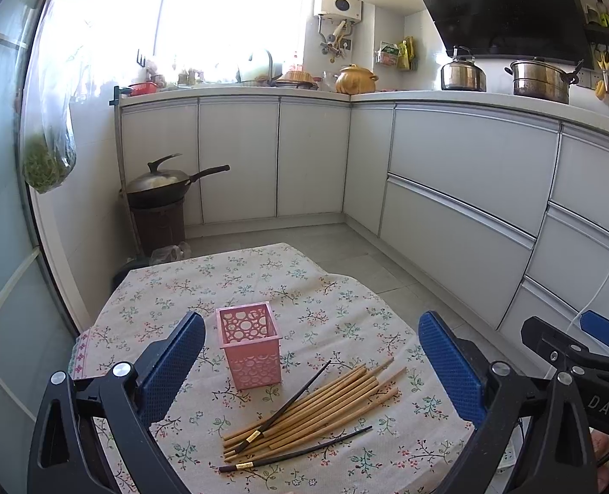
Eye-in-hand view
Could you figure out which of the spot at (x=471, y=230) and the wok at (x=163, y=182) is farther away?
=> The wok at (x=163, y=182)
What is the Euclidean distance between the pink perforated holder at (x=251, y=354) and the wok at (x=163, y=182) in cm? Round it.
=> 85 cm
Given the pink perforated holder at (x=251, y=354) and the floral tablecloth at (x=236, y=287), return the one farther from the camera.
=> The floral tablecloth
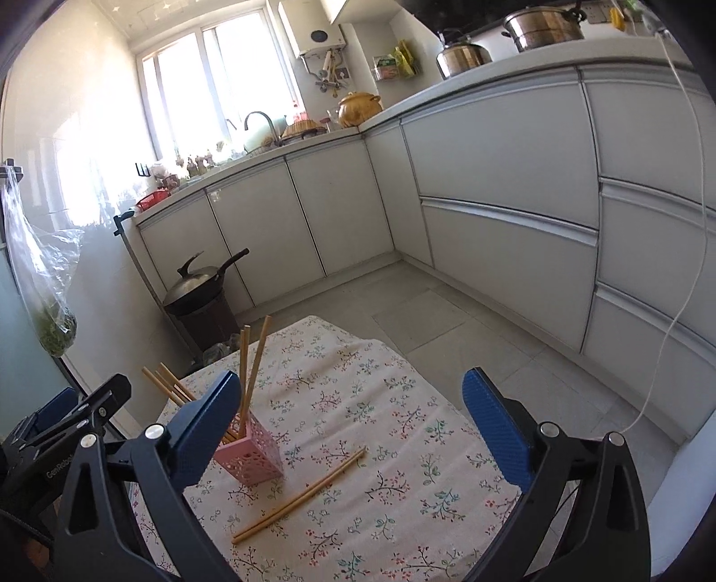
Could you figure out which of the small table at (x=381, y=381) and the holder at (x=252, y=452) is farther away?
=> The small table
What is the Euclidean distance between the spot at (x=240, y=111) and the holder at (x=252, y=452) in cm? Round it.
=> 201 cm
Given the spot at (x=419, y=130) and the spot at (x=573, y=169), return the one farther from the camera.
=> The spot at (x=419, y=130)
